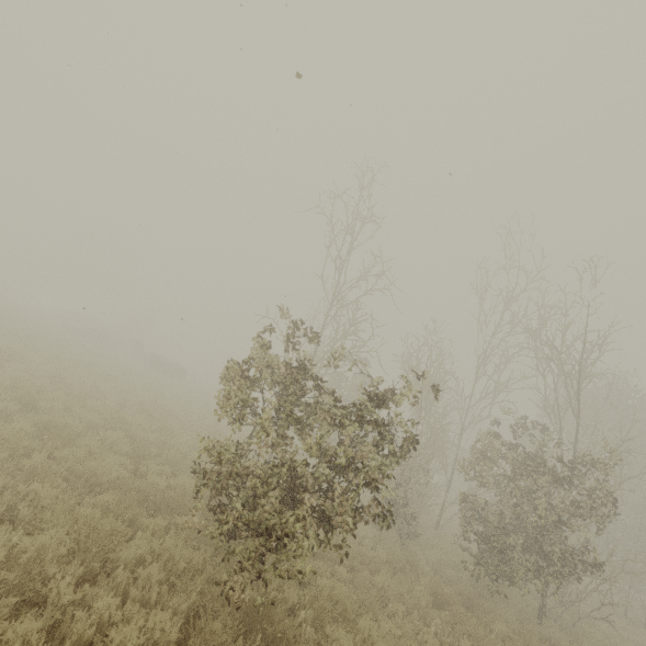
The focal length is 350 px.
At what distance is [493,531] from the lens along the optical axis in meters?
10.0

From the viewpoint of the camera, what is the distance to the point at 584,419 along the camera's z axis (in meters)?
26.2

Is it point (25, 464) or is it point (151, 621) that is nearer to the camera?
point (151, 621)

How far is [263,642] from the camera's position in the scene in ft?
16.9

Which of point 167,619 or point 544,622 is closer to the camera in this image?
point 167,619

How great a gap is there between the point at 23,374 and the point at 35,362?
3122 mm

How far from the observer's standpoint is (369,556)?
1040cm

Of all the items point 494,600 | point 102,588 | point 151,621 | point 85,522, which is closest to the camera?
point 151,621

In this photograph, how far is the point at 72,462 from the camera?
774 centimetres

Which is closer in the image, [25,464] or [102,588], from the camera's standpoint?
[102,588]

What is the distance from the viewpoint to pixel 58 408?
10.1 m

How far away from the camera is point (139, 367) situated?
1056 inches

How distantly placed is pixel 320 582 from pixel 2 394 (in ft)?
30.6

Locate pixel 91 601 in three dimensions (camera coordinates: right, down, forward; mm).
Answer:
(-3004, 3628, 4745)

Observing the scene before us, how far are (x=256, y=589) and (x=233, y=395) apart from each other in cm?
362

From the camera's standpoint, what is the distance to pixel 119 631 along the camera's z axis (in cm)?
432

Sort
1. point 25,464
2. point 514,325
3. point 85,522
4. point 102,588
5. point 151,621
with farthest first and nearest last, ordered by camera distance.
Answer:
point 514,325 > point 25,464 > point 85,522 > point 102,588 > point 151,621

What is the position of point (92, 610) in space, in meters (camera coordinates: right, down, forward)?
(-2.83, 3.55, 4.50)

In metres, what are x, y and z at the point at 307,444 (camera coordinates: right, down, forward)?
(-0.23, 1.91, 5.58)

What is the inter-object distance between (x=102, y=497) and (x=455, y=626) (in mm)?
7839

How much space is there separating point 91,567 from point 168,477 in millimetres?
4303

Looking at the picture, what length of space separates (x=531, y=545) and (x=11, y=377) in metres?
16.9
